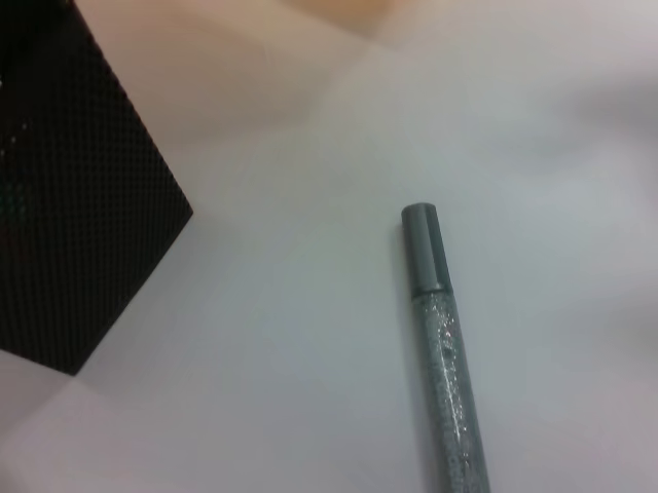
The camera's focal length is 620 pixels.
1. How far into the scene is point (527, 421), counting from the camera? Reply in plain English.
Point (527, 421) sits about 19.6 cm away.
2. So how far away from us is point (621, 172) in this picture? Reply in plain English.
Estimated at 22.3 cm.
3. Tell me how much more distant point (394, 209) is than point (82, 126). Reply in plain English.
7.5 cm, approximately.
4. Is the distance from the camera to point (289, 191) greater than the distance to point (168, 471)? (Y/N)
Y
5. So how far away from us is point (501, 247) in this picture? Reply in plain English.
It's roughly 21.5 cm from the lens.
